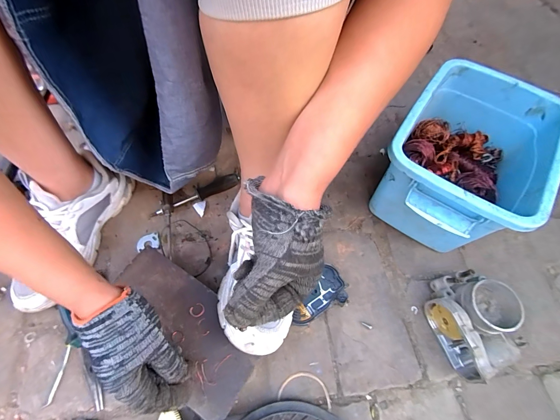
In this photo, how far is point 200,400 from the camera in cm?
32.3

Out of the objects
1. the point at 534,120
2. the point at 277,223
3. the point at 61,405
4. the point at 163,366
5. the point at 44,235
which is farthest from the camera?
the point at 534,120

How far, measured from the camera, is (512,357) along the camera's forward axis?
0.377 meters

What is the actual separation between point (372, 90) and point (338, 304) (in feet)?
0.998

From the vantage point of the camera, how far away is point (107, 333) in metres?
0.257

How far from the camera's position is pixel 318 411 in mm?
367

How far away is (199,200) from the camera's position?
53.1 centimetres

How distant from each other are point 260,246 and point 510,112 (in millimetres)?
510

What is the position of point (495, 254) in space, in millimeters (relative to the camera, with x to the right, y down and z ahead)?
(357, 75, 496)

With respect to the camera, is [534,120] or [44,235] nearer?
[44,235]

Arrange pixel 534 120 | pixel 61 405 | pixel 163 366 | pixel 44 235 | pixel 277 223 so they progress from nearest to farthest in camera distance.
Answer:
pixel 277 223 < pixel 44 235 < pixel 163 366 < pixel 61 405 < pixel 534 120

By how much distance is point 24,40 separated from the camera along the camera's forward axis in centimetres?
23.5

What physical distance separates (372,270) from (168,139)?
0.360 meters

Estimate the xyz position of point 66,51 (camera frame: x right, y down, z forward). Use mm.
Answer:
(-237, -176, 304)

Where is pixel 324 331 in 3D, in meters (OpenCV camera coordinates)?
(0.064, 0.180, 0.424)

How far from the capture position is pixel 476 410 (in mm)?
391

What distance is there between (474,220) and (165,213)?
45.9cm

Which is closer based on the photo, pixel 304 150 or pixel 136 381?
pixel 304 150

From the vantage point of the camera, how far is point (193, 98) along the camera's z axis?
0.947ft

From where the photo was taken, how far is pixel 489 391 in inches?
15.84

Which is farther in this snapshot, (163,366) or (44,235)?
(163,366)

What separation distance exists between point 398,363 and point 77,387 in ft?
1.467

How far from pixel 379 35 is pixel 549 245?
0.502 meters
